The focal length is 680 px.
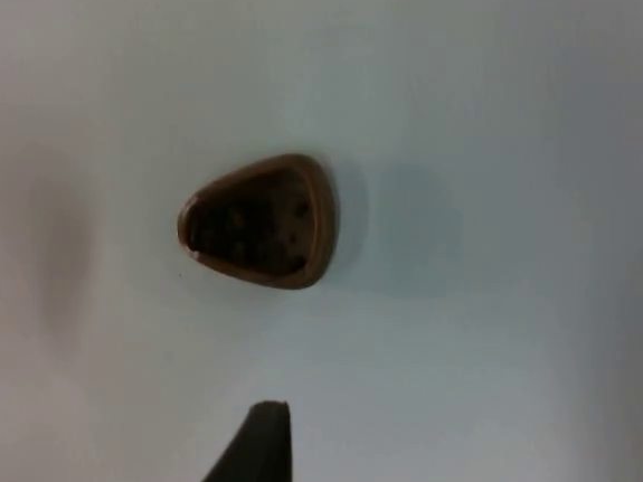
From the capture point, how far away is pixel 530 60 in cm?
37.6

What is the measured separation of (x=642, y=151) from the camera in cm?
35.5

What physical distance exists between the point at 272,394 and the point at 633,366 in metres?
0.195

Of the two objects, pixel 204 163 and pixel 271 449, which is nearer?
pixel 271 449

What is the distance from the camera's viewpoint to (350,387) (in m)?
0.385

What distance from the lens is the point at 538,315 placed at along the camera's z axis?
360 millimetres

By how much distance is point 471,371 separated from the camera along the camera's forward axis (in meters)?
0.367

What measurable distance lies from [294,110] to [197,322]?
142mm

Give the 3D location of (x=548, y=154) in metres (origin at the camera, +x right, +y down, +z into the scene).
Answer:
(0.121, -0.046, 0.368)

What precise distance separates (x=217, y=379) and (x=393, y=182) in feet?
0.518

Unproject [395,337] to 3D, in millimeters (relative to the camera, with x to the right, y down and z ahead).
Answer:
(41, 54, 381)

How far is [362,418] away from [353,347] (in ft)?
0.132

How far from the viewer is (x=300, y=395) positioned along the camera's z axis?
39.4 centimetres

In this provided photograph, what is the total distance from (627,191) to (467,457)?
0.532 feet

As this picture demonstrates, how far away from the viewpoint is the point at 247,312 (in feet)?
1.339

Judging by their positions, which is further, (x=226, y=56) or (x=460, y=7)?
(x=226, y=56)

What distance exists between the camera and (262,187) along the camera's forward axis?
0.400m

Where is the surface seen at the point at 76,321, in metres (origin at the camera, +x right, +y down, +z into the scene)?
(-0.158, 0.052, 0.442)

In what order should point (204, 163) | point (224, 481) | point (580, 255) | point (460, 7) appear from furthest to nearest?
point (204, 163) > point (460, 7) > point (580, 255) > point (224, 481)

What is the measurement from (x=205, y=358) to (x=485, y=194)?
0.630 feet

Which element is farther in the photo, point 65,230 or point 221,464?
point 65,230

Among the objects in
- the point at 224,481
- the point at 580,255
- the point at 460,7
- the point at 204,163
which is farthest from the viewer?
the point at 204,163

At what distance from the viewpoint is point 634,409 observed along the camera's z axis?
342mm
